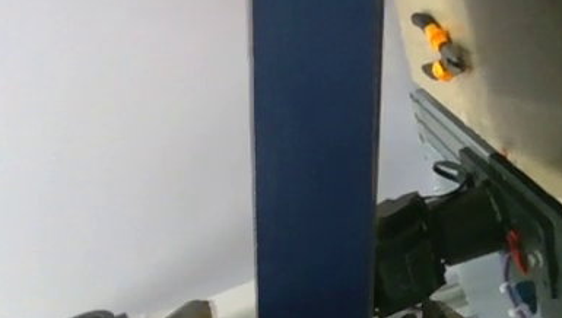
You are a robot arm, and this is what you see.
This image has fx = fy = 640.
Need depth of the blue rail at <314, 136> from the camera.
9.7 cm

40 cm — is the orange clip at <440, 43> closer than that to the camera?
no

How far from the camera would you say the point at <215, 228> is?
85.5 cm

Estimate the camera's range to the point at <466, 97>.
58.1 cm

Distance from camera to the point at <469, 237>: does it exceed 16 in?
yes

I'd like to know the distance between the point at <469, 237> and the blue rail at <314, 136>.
47.1 cm

